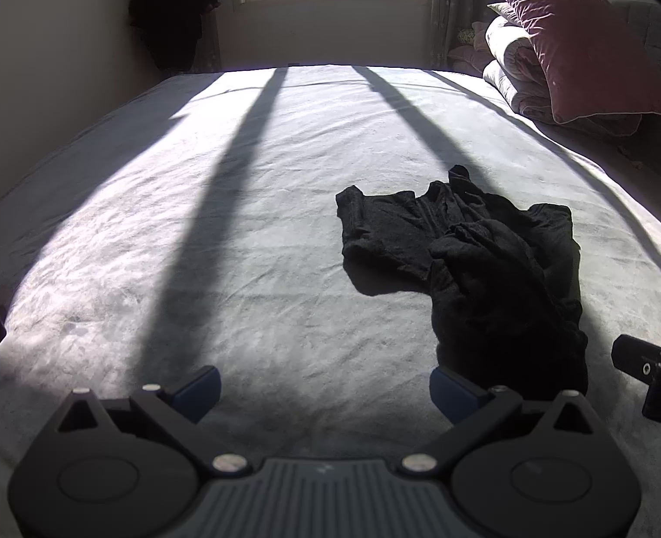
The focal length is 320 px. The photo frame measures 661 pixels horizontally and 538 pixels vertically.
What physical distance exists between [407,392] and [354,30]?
2.559 m

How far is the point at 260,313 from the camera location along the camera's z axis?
0.256 m

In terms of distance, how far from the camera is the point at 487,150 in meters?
0.516

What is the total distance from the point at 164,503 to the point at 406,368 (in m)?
0.195

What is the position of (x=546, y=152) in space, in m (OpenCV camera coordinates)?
(0.444, -0.248, 0.534)

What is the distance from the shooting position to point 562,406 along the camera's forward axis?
6.7 centimetres

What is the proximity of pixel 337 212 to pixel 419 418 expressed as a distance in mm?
236

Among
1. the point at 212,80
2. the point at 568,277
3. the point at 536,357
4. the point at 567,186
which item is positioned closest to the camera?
the point at 536,357

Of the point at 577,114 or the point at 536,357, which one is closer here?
the point at 536,357

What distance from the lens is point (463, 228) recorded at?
26.3 cm

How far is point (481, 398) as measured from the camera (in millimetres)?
89

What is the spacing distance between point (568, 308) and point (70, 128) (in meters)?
2.039

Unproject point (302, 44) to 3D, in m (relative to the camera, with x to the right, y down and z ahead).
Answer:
(-0.203, -1.718, 2.048)

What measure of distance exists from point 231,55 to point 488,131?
236.1 cm

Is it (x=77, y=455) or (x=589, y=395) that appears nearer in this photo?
(x=77, y=455)

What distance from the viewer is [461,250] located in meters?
0.231

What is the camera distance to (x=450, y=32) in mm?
1682

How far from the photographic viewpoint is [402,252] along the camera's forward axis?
0.979 feet

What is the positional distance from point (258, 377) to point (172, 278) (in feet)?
0.472

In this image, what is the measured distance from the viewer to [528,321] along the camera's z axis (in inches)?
6.54

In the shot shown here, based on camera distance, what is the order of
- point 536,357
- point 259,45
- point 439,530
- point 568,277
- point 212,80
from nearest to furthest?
point 439,530 → point 536,357 → point 568,277 → point 212,80 → point 259,45

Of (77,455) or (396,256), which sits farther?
(396,256)

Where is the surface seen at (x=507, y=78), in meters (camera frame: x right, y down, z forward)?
(0.590, -0.648, 0.833)
